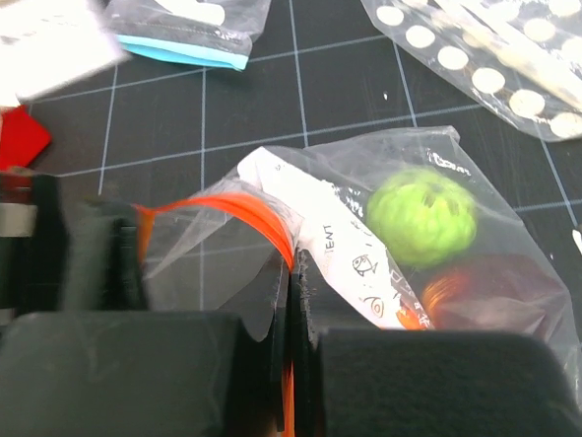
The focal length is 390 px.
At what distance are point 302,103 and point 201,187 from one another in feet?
0.436

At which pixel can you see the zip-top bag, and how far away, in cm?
(513,225), 30.3 cm

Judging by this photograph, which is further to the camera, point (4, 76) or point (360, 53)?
point (360, 53)

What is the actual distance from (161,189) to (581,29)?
0.428m

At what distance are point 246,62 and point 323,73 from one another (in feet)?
0.264

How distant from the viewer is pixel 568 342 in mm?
271

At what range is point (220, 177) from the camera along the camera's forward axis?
0.373 metres

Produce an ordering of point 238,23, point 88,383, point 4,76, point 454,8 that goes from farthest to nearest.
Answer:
point 238,23 → point 454,8 → point 4,76 → point 88,383

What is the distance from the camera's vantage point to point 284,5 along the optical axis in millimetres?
448

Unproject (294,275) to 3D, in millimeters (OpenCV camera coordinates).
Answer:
(1, 17, 115)

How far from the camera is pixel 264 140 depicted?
381 millimetres

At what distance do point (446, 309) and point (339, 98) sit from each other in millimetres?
228

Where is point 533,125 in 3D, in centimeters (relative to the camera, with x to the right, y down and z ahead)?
(21.8, -8.3, 33.8)

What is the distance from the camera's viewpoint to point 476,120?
1.152 feet

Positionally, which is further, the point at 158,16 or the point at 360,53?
the point at 158,16

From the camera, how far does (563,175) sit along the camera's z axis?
0.318 meters

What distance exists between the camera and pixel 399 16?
1.305ft

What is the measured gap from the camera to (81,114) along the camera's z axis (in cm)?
43.4

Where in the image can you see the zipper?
(239, 207)
